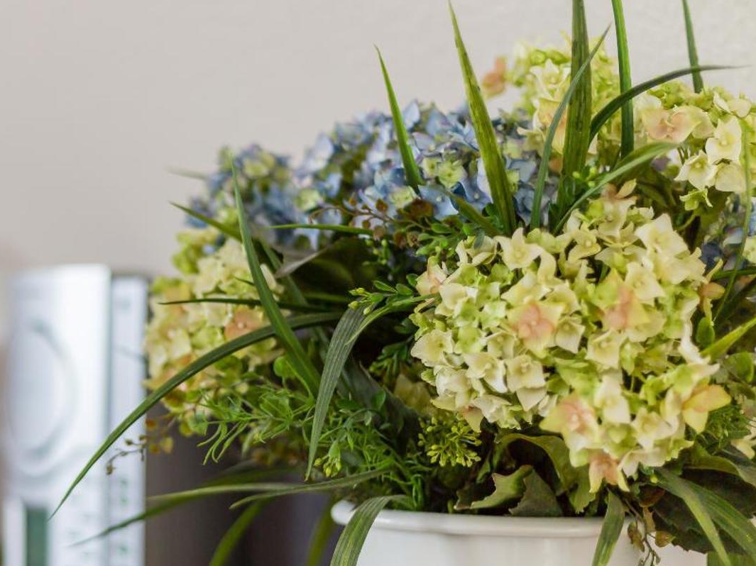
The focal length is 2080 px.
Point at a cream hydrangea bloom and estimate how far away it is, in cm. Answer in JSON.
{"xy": [573, 335], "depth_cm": 95.6}
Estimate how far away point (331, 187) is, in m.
1.164
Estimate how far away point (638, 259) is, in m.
0.964
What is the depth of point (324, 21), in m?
1.351
